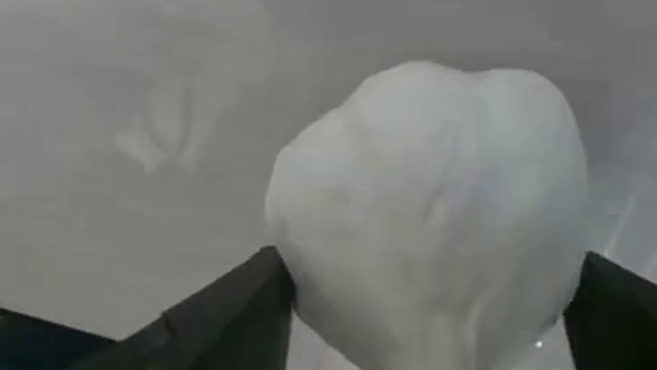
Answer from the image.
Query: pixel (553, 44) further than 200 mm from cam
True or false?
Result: False
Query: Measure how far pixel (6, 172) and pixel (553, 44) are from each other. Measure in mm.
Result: 131 mm
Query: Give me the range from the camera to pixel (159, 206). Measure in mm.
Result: 143 mm
